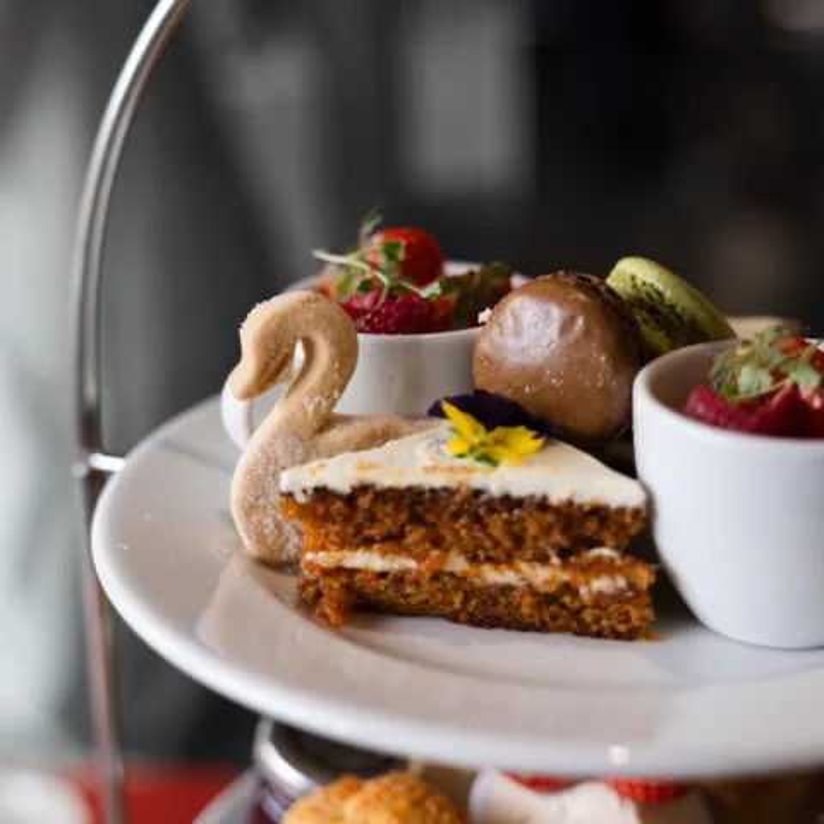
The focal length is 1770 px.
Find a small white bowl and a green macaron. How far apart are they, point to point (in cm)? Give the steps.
Small white bowl: at (383, 375), depth ≈ 44.6 cm
Green macaron: at (666, 306), depth ≈ 43.3 cm
Offset across the image ≈ 7.2 cm
Depth offset = 44.6 − 43.3 = 1.3 cm
Distance = √(offset across the image² + depth offset²) = √(7.2² + 1.3²) = 7.3 cm
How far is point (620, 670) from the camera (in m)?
0.376
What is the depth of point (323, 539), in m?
0.404
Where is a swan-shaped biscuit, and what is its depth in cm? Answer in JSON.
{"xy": [296, 412], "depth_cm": 41.4}
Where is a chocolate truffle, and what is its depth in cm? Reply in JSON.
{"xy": [563, 354], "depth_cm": 39.7}
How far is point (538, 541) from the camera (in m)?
0.395
